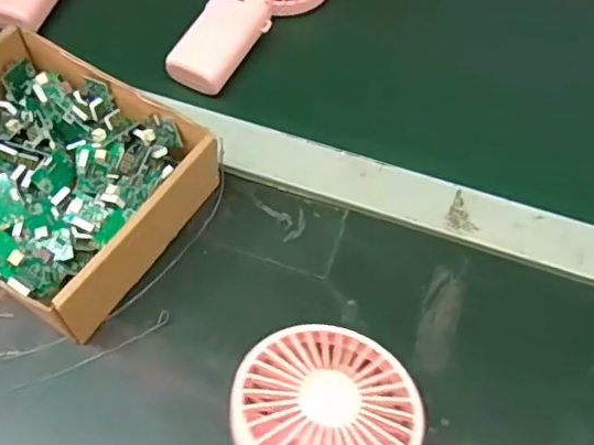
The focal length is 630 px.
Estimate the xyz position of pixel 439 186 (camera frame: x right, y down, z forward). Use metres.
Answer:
(0.093, -0.024, 0.419)

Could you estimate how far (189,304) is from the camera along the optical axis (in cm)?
37.0

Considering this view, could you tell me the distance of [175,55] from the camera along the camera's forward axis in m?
0.451

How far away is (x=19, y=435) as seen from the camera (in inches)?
12.79

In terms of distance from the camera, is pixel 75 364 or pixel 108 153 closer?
pixel 75 364

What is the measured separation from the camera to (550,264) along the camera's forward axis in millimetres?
399

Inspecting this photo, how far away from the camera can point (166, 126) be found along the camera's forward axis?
15.10 inches

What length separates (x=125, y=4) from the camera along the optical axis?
0.730m

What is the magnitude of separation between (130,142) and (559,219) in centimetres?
28.0

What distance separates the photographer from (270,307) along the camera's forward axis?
0.375m

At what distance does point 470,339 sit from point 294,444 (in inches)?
5.57

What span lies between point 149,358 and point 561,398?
0.763 ft

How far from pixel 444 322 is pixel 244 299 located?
0.120m

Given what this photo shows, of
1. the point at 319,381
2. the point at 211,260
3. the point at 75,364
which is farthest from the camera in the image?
the point at 211,260

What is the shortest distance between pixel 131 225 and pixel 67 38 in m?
0.473

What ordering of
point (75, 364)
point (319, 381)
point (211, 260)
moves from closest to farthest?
point (319, 381) → point (75, 364) → point (211, 260)

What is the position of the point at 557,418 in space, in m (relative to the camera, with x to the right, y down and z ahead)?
(0.143, 0.108, 0.354)

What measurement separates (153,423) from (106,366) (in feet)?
0.137

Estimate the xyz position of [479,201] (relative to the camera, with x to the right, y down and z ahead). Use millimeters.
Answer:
(119, -14, 417)

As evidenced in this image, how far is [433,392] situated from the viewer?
0.354 m

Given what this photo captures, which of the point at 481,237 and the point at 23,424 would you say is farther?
the point at 481,237

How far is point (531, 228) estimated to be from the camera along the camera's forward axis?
1.344 feet

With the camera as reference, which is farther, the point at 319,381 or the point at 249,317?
the point at 249,317
